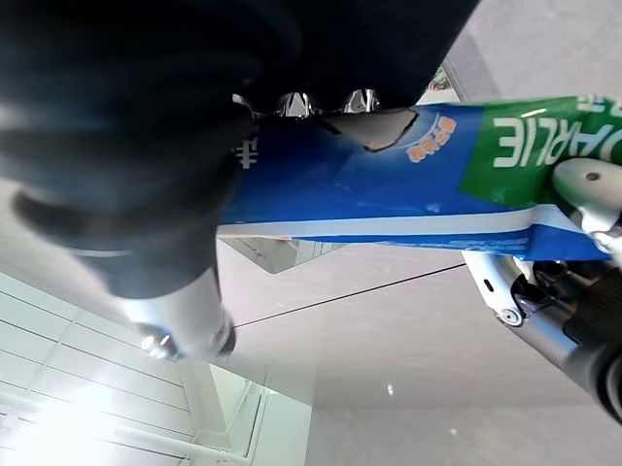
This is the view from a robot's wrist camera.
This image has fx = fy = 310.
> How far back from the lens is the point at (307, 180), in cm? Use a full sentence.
From where the picture was taken, the point at (307, 180) is about 8.7 cm away.
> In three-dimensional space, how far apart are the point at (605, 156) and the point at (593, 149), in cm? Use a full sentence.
distance from the point at (605, 156) to the point at (593, 149) is roughly 0.4 cm
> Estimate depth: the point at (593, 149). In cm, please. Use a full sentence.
The image puts the point at (593, 149) at a depth of 8.5 cm.
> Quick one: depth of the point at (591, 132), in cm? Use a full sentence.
The z-distance from the camera to the point at (591, 132) is 8.4 cm.
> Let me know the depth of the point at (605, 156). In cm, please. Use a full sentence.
From the look of it, the point at (605, 156) is 8.5 cm from the camera.
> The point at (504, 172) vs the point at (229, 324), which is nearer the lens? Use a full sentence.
Of the point at (504, 172) and the point at (229, 324), the camera is closer to the point at (504, 172).
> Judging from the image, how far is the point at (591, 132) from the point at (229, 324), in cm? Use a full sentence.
In the real scene, the point at (591, 132) and the point at (229, 324) are separated by 14.0 cm, point to point.
